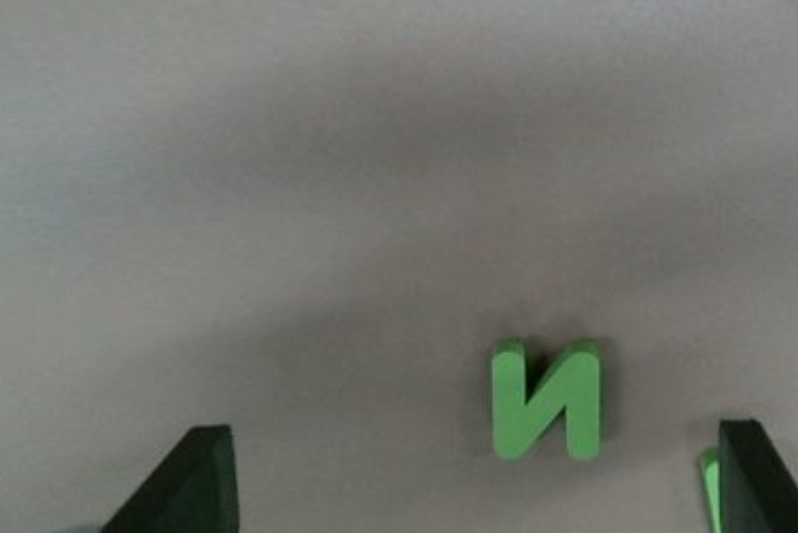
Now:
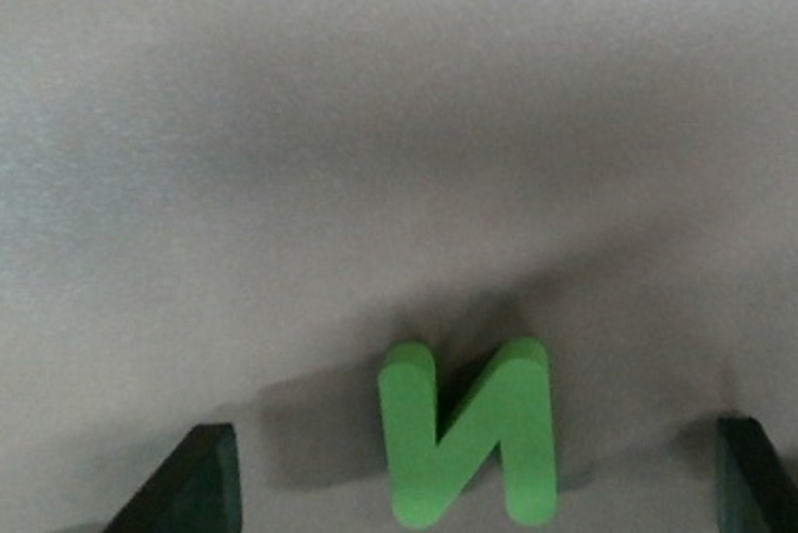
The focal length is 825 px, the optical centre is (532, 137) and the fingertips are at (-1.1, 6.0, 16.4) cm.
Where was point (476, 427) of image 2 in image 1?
[550, 396]
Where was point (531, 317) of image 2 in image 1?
[590, 327]
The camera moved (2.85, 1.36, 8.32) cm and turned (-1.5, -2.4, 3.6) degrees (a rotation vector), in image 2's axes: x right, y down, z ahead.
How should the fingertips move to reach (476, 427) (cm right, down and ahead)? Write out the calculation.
Match in image 1: (550, 396)
Lens distortion: small
With the camera's turn undone = (550, 396) rotated by (1.5, 2.4, -3.6) degrees = (600, 370)
Shift in x = 600 − 476 = 124 px
Pixels from centre = 600 − 532 = 68 px
Depth = (focal length × move right − pixels from centre × move ahead) ÷ shift = (825 × 2.85 − 68 × 8.32) ÷ 124 = (2351.25 − 565.76) ÷ 124 = 1785.49 ÷ 124 = 14.4 cm
Right of the camera = (x − centre x) × depth ÷ focal length = (476 − 532) × 14.4 ÷ 825 = -1.0 cm
Down from the camera = (y − centre y) × depth ÷ focal length = (427 − 137) × 14.4 ÷ 825 = 5.1 cm
Offset = (right, down, depth) − fingertips = (-1.0, 5.1, 14.4) − (-1.1, 6.0, 16.4) = (0.1, -0.9, -2.0) cm
Would closing now pinch that exact spot? maybe
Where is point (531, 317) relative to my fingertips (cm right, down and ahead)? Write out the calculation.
Match in image 1: (590, 327)
Lens distortion: small
With the camera's turn undone = (590, 327) rotated by (1.5, 2.4, -3.6) degrees = (636, 300)
Shift in x = 636 − 531 = 105 px
Pixels from centre = 636 − 532 = 104 px
Depth = (focal length × move right − pixels from centre × move ahead) ÷ shift = (825 × 2.85 − 104 × 8.32) ÷ 105 = (2351.25 − 865.28) ÷ 105 = 1485.97 ÷ 105 = 14.2 cm
Right of the camera = (x − centre x) × depth ÷ focal length = (531 − 532) × 14.2 ÷ 825 = 0.0 cm
Down from the camera = (y − centre y) × depth ÷ focal length = (317 − 137) × 14.2 ÷ 825 = 3.1 cm
Offset = (right, down, depth) − fingertips = (0.0, 3.1, 14.2) − (-1.1, 6.0, 16.4) = (1.1, -2.9, -2.2) cm
Would closing now pinch that exact spot? no
